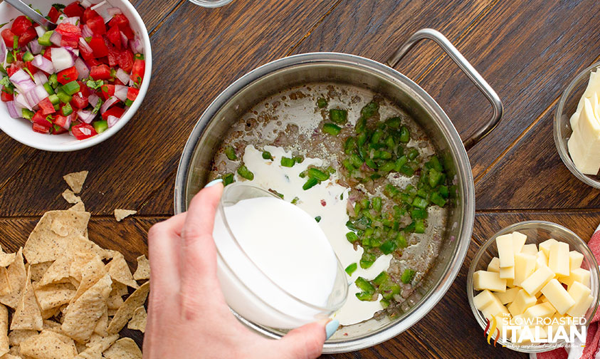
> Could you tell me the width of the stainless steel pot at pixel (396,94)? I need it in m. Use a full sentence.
To fit around the stainless steel pot at pixel (396,94), the fingers should spread 0.236 m.
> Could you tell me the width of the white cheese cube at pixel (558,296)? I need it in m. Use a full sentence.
To fit around the white cheese cube at pixel (558,296), the fingers should spread 0.018 m.
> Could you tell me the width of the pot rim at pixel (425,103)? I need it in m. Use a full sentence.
To fit around the pot rim at pixel (425,103), the fingers should spread 0.242 m.
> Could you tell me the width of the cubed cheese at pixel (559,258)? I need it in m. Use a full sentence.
To fit around the cubed cheese at pixel (559,258), the fingers should spread 0.017 m.
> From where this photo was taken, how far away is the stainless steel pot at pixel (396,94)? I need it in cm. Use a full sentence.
The estimated depth of the stainless steel pot at pixel (396,94) from the camera is 61.2 cm.
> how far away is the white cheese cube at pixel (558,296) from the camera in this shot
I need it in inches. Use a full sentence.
Measured from the camera, the white cheese cube at pixel (558,296) is 23.3 in away.
